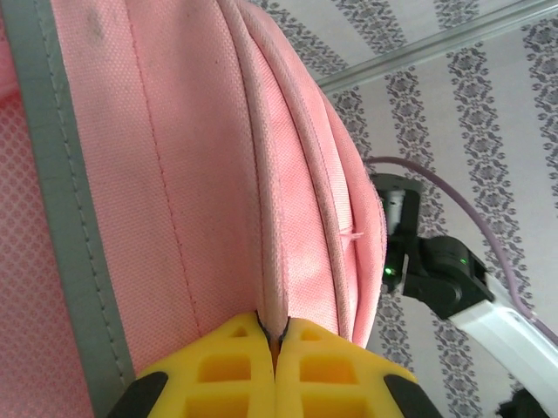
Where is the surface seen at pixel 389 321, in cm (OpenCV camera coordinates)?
(29.2, 27.7, 86.0)

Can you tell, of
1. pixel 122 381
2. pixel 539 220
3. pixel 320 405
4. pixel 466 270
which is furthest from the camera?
pixel 539 220

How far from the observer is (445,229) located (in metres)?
0.777

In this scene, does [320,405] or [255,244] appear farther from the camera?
[255,244]

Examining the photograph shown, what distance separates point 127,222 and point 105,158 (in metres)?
0.019

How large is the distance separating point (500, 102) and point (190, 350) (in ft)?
2.738

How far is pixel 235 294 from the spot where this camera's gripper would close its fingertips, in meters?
0.017

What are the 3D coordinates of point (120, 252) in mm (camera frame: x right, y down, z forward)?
(-42, 11, 94)

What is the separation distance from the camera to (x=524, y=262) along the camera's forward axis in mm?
705

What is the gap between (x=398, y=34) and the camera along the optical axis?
694mm

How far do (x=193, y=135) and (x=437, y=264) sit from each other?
1.057 ft

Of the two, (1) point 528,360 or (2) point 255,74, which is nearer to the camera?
(2) point 255,74

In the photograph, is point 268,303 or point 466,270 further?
point 466,270

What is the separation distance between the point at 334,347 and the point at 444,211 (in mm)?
796

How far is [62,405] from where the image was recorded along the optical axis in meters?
0.093

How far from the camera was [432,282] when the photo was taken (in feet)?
1.152

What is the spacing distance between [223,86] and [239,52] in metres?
0.011

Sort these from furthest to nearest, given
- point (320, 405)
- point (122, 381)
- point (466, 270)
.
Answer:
point (466, 270), point (122, 381), point (320, 405)

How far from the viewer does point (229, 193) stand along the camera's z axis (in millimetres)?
102

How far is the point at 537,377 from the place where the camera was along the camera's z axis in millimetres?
365

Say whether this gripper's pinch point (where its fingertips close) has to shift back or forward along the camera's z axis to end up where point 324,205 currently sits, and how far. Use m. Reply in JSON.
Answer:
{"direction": "forward", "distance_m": 0.027}

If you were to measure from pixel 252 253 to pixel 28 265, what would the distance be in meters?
0.062

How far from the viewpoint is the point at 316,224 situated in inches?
4.73

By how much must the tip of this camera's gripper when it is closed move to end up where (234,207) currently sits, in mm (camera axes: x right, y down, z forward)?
(-12, -35, 8)

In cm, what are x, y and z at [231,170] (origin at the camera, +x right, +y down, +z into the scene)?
(-1.2, -1.2, 10.1)

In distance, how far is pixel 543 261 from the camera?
688 millimetres

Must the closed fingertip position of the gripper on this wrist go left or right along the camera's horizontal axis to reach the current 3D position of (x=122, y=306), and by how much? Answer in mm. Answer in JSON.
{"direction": "left", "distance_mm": 42}
